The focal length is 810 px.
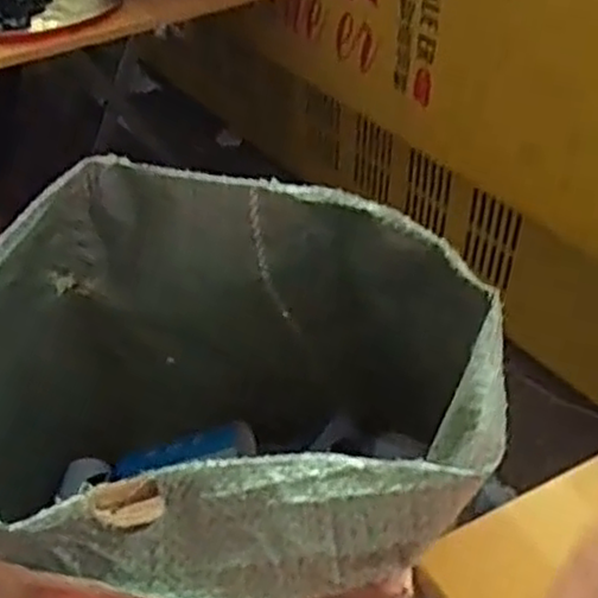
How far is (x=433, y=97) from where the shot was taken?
124.9 cm

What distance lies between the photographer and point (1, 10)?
1245 millimetres

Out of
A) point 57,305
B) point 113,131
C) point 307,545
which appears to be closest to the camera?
point 307,545

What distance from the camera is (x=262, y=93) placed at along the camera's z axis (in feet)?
6.253

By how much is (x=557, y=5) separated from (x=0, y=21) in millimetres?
792

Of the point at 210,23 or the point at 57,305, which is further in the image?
the point at 210,23

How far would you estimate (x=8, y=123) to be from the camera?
1479 mm

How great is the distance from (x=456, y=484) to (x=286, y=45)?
55.00 inches

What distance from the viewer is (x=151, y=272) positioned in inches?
23.95

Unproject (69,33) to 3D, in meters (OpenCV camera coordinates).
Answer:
(-0.351, -0.404, 1.249)

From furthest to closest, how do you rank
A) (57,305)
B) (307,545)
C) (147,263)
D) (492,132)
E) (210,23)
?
1. (210,23)
2. (492,132)
3. (57,305)
4. (147,263)
5. (307,545)

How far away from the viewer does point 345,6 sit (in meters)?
1.339

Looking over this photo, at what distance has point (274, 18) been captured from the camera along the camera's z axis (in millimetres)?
1631

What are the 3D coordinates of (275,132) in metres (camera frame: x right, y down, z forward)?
(-0.054, -0.385, 1.891)

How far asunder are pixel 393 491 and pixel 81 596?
0.621 ft

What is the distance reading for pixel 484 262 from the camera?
54.61 inches

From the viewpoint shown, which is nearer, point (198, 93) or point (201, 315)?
point (201, 315)

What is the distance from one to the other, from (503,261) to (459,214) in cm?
11.6

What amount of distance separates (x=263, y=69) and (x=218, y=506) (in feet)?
5.301

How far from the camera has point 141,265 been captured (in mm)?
609

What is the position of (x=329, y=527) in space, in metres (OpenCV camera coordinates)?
(0.013, 0.100, 0.350)

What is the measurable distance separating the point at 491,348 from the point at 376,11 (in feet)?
3.293

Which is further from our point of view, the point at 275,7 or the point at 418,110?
the point at 275,7
